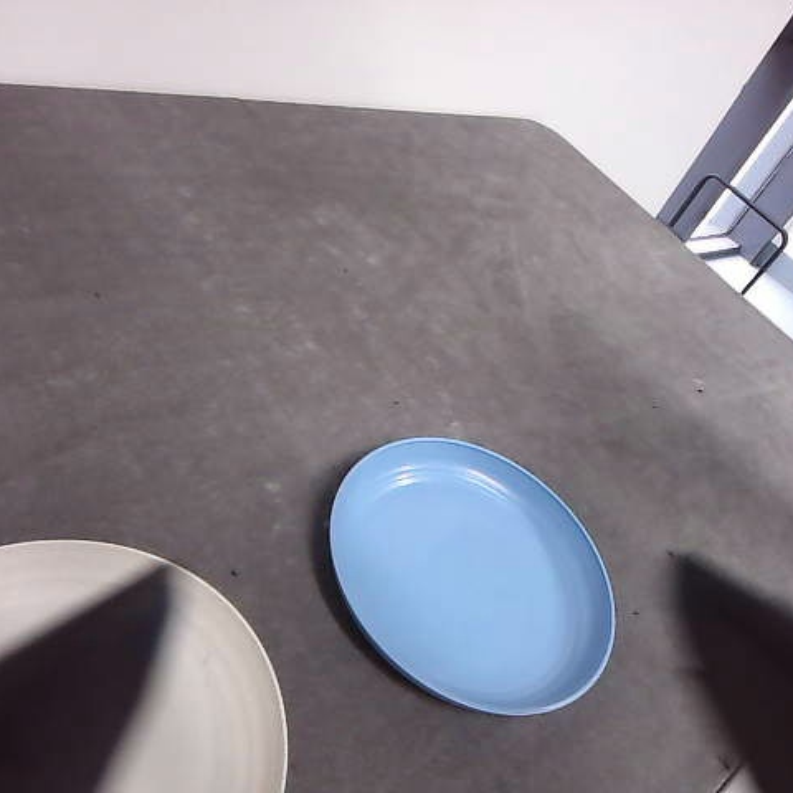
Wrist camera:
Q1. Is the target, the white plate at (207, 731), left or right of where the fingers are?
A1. Left, I think.

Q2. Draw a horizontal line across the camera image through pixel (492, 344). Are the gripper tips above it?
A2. No.

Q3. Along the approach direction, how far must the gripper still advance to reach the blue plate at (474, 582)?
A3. The blue plate at (474, 582) is 31.5cm ahead.

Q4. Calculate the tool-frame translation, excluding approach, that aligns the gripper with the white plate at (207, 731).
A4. You'd move 10.8cm left and 21.0cm down.

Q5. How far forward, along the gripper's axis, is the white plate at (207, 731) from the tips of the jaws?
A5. 18.2cm from the fingertips.

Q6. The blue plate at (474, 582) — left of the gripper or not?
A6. No

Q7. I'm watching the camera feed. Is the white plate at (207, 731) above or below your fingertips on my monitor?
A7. In the photo, the white plate at (207, 731) is below the fingertips.

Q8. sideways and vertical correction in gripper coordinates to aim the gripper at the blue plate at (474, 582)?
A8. The gripper should go 3.0cm right and 21.6cm down.

